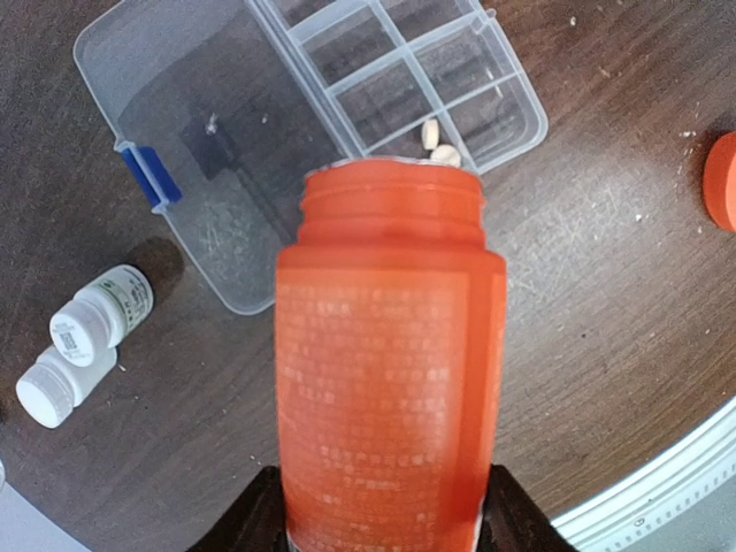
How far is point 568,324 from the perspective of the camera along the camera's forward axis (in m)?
0.171

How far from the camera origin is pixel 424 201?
0.070 meters

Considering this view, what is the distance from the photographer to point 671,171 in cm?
13.8

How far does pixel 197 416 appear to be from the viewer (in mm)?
200

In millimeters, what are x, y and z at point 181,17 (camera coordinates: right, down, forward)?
(-81, -111, 118)

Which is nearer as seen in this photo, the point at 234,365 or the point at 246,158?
the point at 246,158

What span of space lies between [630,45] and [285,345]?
175 mm

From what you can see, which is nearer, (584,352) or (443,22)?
(443,22)

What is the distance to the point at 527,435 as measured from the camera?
0.200m

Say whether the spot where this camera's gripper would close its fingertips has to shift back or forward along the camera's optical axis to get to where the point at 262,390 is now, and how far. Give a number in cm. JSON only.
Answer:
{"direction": "forward", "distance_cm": 9.6}

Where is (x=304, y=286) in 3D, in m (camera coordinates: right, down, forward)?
(-0.014, 0.000, 0.070)

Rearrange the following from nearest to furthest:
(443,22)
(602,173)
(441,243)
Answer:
(441,243)
(443,22)
(602,173)

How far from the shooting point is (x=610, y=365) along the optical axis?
180mm

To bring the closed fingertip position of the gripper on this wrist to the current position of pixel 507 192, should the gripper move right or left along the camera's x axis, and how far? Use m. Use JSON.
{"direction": "right", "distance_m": 0.051}

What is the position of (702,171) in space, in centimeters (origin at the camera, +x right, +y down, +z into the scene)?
(15.8, -5.6, 13.7)

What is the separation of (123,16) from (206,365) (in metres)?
0.174

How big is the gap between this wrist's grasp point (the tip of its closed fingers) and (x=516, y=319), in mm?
106

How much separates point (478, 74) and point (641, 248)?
4.32 inches

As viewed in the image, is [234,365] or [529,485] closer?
[234,365]

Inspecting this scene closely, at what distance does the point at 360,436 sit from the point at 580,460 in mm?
215

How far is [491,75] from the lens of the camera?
0.127 metres

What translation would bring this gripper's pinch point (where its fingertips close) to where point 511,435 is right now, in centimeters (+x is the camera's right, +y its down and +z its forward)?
(7.4, 3.0, 10.7)

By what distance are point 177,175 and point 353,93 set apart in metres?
0.081

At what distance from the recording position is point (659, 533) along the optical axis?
0.859ft

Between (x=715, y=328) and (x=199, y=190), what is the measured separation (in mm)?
287

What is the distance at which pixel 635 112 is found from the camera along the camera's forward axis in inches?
5.09

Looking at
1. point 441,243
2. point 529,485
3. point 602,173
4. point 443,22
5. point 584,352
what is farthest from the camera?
point 529,485
